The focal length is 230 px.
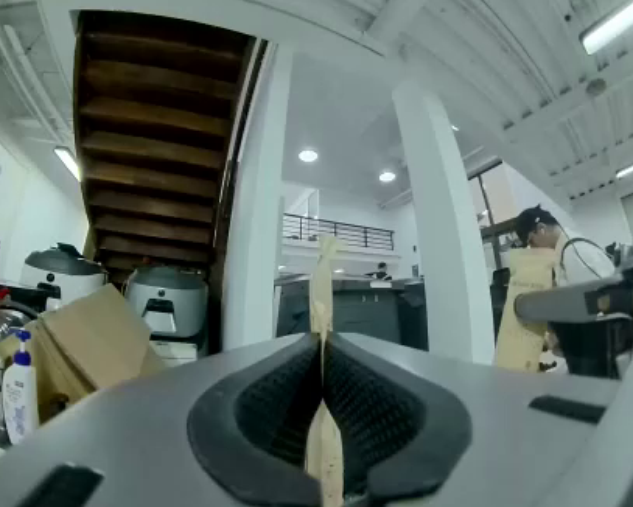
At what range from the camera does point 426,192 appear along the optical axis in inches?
44.49

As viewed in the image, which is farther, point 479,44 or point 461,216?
point 479,44

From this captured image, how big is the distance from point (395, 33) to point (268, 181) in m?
1.24

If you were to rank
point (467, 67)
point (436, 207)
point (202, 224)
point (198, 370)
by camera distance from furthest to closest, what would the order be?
1. point (202, 224)
2. point (467, 67)
3. point (436, 207)
4. point (198, 370)

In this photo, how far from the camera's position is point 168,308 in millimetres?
1266

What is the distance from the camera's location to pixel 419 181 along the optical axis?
1179 millimetres

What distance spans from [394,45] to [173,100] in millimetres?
1623

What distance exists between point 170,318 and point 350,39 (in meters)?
1.95

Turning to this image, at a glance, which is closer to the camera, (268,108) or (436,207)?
(268,108)

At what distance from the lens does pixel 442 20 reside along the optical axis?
100.2cm

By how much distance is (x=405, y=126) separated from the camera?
1284 millimetres

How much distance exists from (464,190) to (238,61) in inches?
62.30

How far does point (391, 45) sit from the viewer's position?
1.12 m

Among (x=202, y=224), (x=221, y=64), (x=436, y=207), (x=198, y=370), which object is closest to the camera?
(x=198, y=370)

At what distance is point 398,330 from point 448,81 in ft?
6.34

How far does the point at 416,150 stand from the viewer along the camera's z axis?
1.20 metres

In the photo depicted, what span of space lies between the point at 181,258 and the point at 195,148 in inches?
45.47

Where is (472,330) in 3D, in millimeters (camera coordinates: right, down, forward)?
(638, 334, 859)

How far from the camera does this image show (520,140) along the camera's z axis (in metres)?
1.94

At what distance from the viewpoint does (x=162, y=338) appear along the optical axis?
121.1 cm

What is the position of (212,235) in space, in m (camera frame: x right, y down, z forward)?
(-0.983, -0.155, 2.110)

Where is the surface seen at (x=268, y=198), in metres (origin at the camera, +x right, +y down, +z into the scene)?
(-0.181, -0.205, 0.850)
